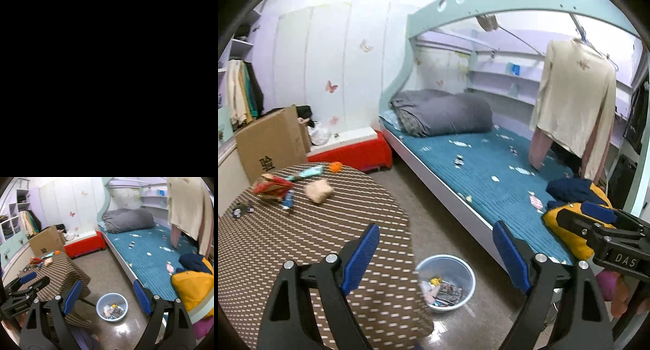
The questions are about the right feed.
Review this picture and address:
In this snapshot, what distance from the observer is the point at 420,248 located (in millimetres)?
944

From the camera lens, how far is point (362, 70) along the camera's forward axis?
122.2cm

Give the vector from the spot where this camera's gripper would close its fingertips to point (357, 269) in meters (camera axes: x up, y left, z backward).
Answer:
(-0.012, 0.041, 0.059)

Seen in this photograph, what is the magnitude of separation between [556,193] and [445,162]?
0.653 m

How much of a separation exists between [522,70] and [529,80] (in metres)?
0.150

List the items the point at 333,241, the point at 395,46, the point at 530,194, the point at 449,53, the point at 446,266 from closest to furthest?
the point at 333,241, the point at 446,266, the point at 530,194, the point at 395,46, the point at 449,53

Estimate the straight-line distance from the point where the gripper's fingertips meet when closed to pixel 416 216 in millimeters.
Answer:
1058

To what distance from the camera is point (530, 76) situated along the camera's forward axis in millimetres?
1198

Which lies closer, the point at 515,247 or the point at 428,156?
the point at 515,247

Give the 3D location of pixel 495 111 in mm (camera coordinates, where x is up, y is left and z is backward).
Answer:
(802, -706, -1744)

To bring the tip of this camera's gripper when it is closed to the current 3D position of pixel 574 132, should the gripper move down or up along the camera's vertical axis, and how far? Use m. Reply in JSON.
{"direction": "up", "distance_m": 0.262}

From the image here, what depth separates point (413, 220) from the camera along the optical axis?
44.24 inches

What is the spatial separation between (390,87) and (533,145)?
1409 millimetres

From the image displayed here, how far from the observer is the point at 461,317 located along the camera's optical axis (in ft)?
1.969

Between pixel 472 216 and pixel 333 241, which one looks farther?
pixel 472 216

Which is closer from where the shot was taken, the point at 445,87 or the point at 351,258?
the point at 351,258

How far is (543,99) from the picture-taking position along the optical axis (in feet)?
2.099

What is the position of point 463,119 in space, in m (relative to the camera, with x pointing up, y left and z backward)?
(0.509, -0.238, -1.320)

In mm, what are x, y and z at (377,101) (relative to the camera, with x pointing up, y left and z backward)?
(800, 591, -1497)

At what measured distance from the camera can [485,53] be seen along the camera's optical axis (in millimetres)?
1525

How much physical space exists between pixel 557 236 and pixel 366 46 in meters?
1.973

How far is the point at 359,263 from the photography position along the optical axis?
0.075m

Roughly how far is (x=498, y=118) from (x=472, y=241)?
4.659ft

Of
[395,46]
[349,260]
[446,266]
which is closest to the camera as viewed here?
[349,260]

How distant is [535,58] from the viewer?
3.497 ft

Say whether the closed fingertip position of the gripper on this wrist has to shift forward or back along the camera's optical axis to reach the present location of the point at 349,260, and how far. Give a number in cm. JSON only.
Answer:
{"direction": "back", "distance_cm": 6.1}

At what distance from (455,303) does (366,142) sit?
1357mm
